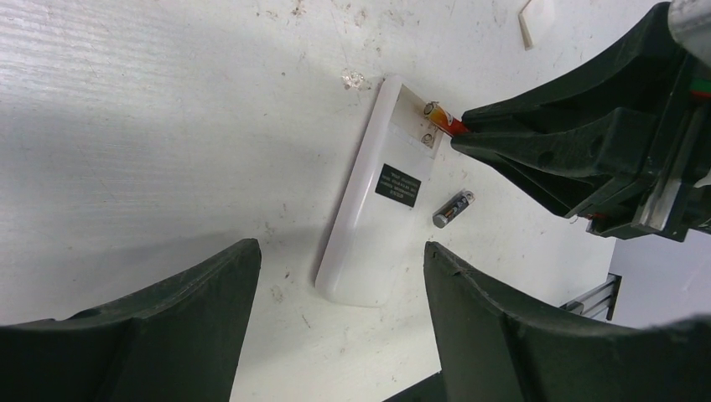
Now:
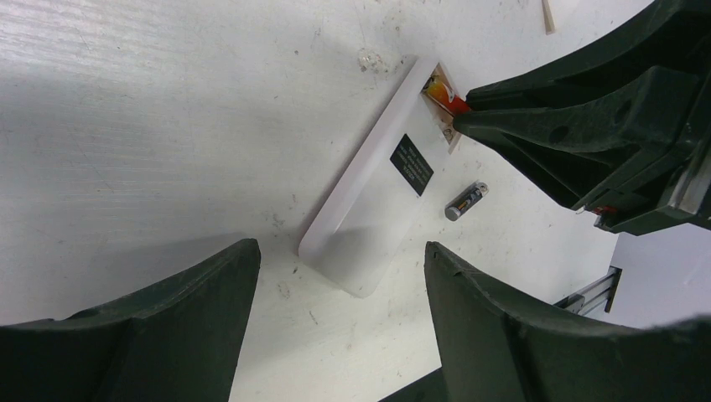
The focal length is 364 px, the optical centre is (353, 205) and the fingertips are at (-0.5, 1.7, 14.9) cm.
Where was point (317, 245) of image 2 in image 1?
[309, 252]
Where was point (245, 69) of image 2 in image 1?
[236, 90]
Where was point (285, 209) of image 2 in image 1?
[276, 217]
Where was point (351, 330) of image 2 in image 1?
[344, 334]
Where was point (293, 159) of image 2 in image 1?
[282, 171]
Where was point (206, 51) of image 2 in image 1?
[201, 75]
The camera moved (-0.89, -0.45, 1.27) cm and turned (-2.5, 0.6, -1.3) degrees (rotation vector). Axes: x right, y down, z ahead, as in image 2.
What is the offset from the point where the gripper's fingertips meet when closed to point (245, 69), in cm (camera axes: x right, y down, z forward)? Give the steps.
Match in image 1: (236, 90)
Lens distortion: small
Corrected for the turn = (236, 90) rotated by (2.5, -0.6, 1.3) degrees = (233, 69)
Parallax in x = 233 − 245 = -12 px
Pixels from centre = 233 − 353 = -120 px
Depth = (focal length × move right − pixels from centre × move ahead) / parallax = (364 × (-0.89) − (-120) × 1.27) / (-12) = (-323.96 − (-152.4)) / (-12) = -171.56 / (-12) = 14.3 cm
Right of the camera = (x − centre x) × depth / focal length = (245 − 353) × 14.3 / 364 = -4.2 cm
Down from the camera = (y − centre y) × depth / focal length = (69 − 205) × 14.3 / 364 = -5.3 cm
Offset = (right, down, depth) − fingertips = (-4.2, -5.3, 14.3) − (-0.5, 1.7, 14.9) = (-3.7, -7.0, -0.6) cm
Is that point where the fingertips would close? no
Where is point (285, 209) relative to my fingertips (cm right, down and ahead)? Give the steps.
Match in image 1: (276, 217)
Lens distortion: small
Corrected for the turn = (276, 217) rotated by (2.5, -0.6, 1.3) degrees = (272, 199)
Parallax in x = 272 − 285 = -13 px
Pixels from centre = 272 − 353 = -81 px
Depth = (focal length × move right − pixels from centre × move ahead) / parallax = (364 × (-0.89) − (-81) × 1.27) / (-13) = (-323.96 − (-102.87)) / (-13) = -221.09 / (-13) = 17.0 cm
Right of the camera = (x − centre x) × depth / focal length = (285 − 353) × 17.0 / 364 = -3.2 cm
Down from the camera = (y − centre y) × depth / focal length = (209 − 205) × 17.0 / 364 = 0.2 cm
Offset = (right, down, depth) − fingertips = (-3.2, 0.2, 17.0) − (-0.5, 1.7, 14.9) = (-2.7, -1.5, 2.1) cm
Is that point where the fingertips would close? no
